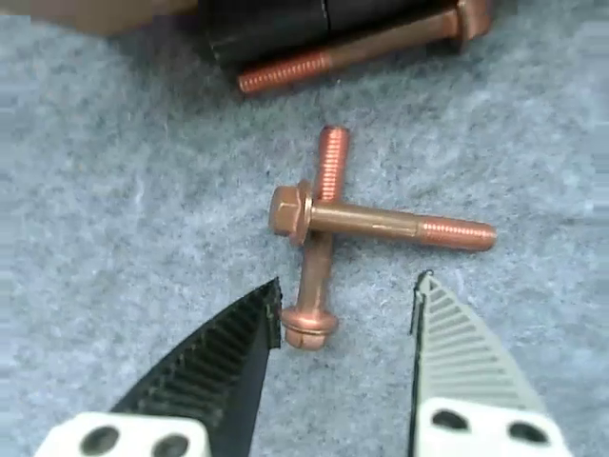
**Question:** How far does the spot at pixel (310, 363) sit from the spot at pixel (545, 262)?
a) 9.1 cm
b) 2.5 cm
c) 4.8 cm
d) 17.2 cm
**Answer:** a

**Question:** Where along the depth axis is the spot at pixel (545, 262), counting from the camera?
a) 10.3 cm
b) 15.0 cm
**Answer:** b

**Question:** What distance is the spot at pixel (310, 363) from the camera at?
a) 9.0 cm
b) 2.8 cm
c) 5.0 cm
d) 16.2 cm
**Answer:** d

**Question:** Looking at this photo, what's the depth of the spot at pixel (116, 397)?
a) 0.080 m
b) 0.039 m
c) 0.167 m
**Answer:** c

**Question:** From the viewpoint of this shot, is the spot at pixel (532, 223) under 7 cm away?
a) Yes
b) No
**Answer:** b

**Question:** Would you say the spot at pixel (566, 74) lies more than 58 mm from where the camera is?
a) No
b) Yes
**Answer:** b

